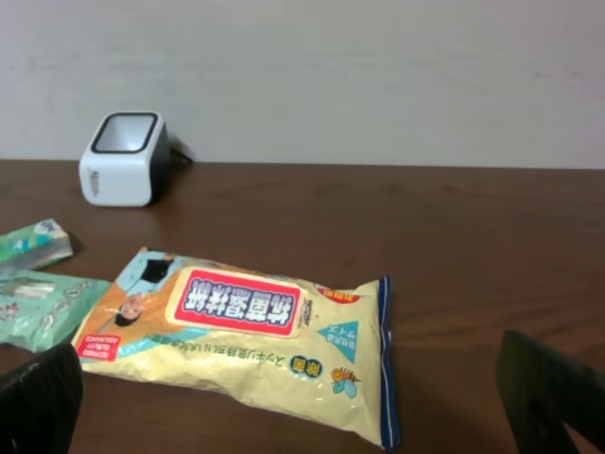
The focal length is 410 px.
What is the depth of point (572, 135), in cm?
54.2
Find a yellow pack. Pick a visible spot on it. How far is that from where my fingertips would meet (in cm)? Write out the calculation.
Where the fingertips would meet: pixel (277, 375), depth ~ 9.5 cm
Yellow pack: pixel (199, 323), depth ~ 27.1 cm
Forward = object depth - fingertip depth = 27.1 - 9.5 = 17.6 cm
Right of the fingertips ~ -5.2 cm
Down from the fingertips ~ 3.0 cm
Total distance = sqrt(forward**2 + right**2 + down**2) = sqrt(17.6**2 + (-5.2)**2 + 3.0**2) = 18.6 cm
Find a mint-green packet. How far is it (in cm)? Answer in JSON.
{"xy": [28, 308], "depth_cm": 30.5}
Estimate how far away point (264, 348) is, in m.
0.250
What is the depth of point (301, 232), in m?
0.442
